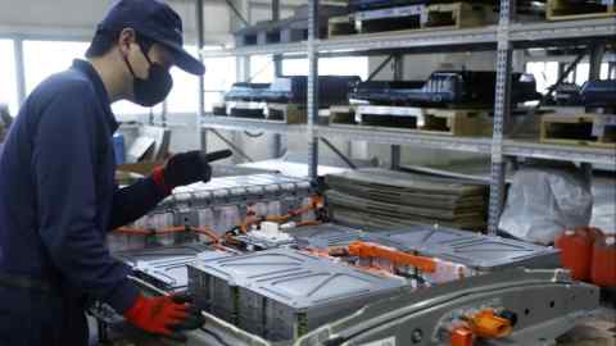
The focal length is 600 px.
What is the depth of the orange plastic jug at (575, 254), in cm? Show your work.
Edge pixels: (578, 228), (579, 280)
Actual span ~ 39.0 cm
Span in pixels = sqrt((579 - 578)**2 + (280 - 228)**2) = 52 px
Depth = focal length * actual span / span in pixels = 600 * 39.0 / 52 = 450.0 cm
